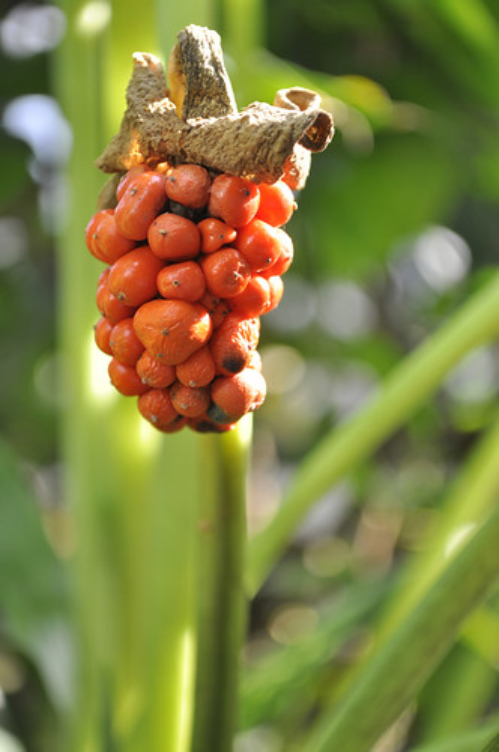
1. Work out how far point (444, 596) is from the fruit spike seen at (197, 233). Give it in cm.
Around 13.6 cm, point to point.
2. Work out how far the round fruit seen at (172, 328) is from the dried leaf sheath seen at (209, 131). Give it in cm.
Around 4.3 cm, point to point.
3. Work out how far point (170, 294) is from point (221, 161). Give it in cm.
Around 3.0 cm, point to point.
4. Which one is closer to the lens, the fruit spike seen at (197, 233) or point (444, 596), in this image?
The nearer one is the fruit spike seen at (197, 233).
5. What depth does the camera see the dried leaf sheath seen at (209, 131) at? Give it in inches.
The dried leaf sheath seen at (209, 131) sits about 11.3 in away.
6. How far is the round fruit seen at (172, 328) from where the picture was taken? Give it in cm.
28.8 cm or so.
